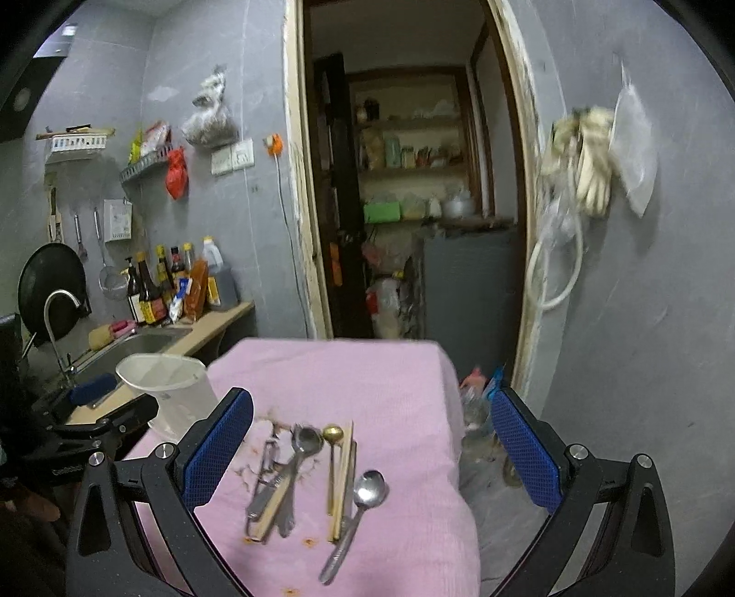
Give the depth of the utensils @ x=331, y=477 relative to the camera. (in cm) In this image, the depth of the utensils @ x=331, y=477 is roughly 29.2 centimeters.
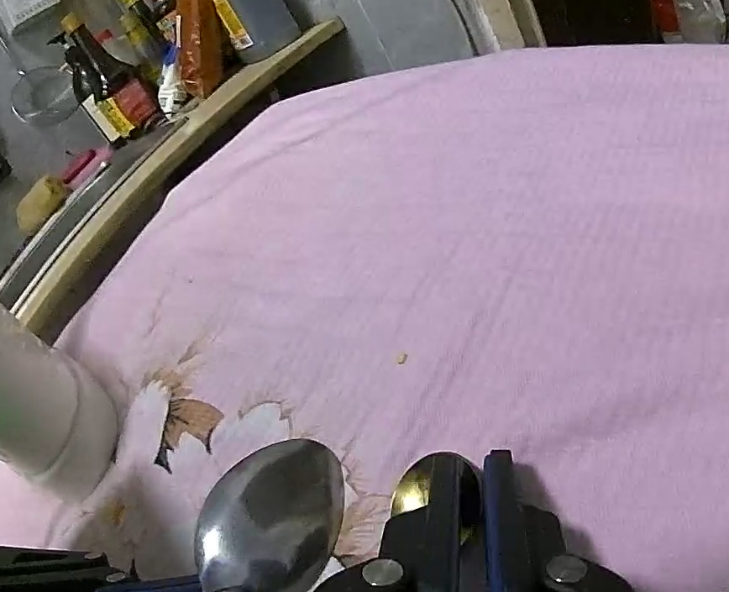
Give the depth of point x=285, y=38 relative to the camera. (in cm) In this image, the depth of point x=285, y=38 is roughly 66.8 centimeters.
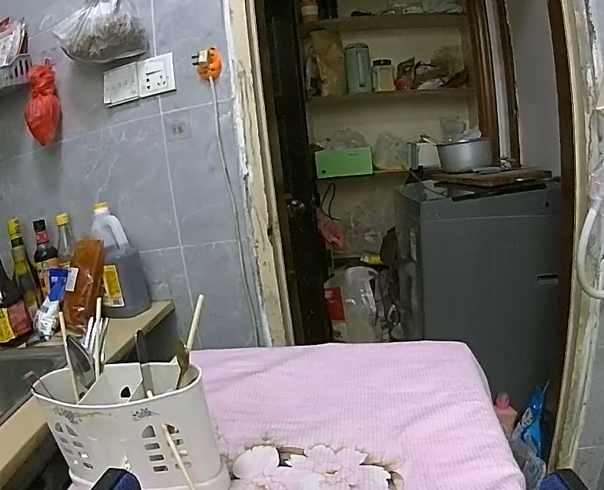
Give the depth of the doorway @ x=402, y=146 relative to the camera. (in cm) In this image, the depth of the doorway @ x=402, y=146 is roughly 217.6 centimeters.
